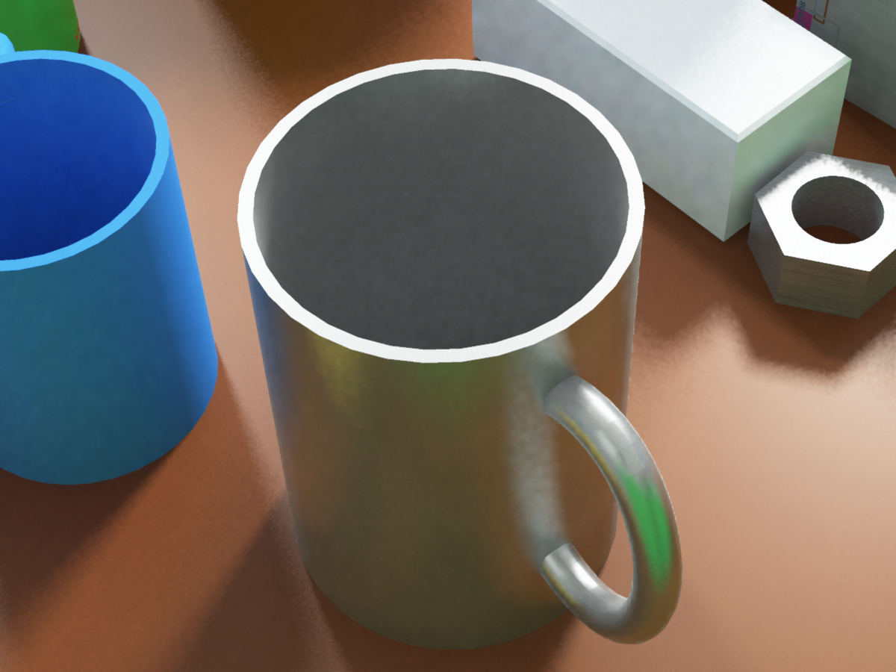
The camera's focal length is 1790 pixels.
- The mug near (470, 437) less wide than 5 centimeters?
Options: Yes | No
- No
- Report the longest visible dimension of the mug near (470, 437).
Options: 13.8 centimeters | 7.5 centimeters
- 13.8 centimeters
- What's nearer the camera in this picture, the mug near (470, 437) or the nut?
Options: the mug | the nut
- the mug
